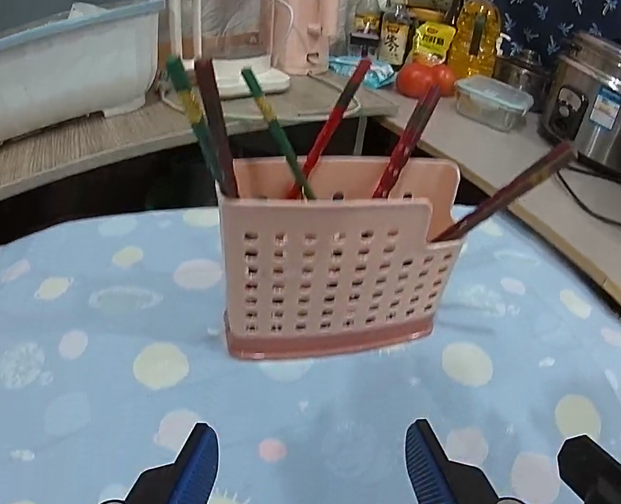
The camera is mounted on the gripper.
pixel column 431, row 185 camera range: 33.9 cm
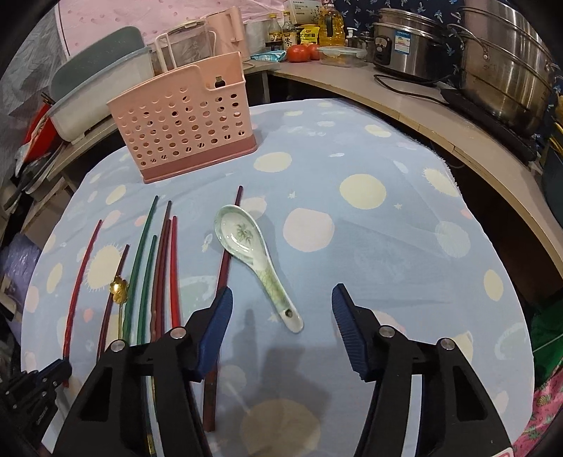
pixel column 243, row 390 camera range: 12.2 cm
